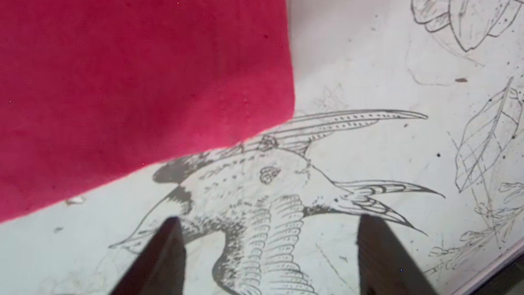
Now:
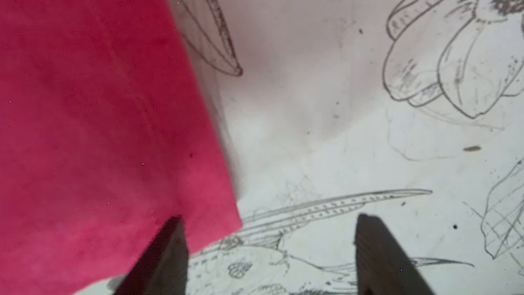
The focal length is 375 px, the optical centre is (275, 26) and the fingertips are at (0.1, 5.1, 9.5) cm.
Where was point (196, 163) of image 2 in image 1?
[266, 49]
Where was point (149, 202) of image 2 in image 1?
[221, 81]
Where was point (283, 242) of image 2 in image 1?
[309, 150]
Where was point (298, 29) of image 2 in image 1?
out of view
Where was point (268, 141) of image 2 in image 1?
[319, 42]
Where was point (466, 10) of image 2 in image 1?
out of view
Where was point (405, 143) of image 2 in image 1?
[417, 66]
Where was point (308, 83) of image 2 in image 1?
out of view
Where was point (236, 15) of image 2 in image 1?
out of view
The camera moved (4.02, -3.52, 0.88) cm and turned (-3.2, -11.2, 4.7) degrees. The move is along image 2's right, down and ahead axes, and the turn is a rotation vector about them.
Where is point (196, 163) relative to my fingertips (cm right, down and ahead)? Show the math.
In image 1: (266, 49)
Lens distortion: small
Without the rotation = (266, 49) rotated by (3.2, 11.2, -4.7) degrees = (341, 26)
Shift in x = 341 - 196 = 145 px
Pixels from centre = 341 - 275 = 66 px
Depth = (focal length × move right - pixels from centre × move ahead) / shift = (375 × 4.02 - 66 × 0.88) / 145 = (1507.5 - 58.08) / 145 = 1449.42 / 145 = 10.0 cm
Right of the camera ≈ -2.1 cm
Down from the camera ≈ 3.4 cm
Offset = (right, down, depth) - fingertips = (-2.1, 3.4, 10.0) - (0.1, 5.1, 9.5) = (-2.2, -1.7, 0.5) cm
Is that point where the fingertips would close? maybe
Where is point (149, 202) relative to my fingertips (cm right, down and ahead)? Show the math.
In image 1: (221, 81)
Lens distortion: small
Without the rotation = (221, 81) rotated by (3.2, 11.2, -4.7) degrees = (299, 61)
Shift in x = 299 - 149 = 150 px
Pixels from centre = 299 - 275 = 24 px
Depth = (focal length × move right - pixels from centre × move ahead) / shift = (375 × 4.02 - 24 × 0.88) / 150 = (1507.5 - 21.12) / 150 = 1486.38 / 150 = 9.9 cm
Right of the camera ≈ -3.3 cm
Down from the camera ≈ 4.3 cm
Offset = (right, down, depth) - fingertips = (-3.3, 4.3, 9.9) - (0.1, 5.1, 9.5) = (-3.4, -0.8, 0.4) cm
Is that point where the fingertips would close? maybe
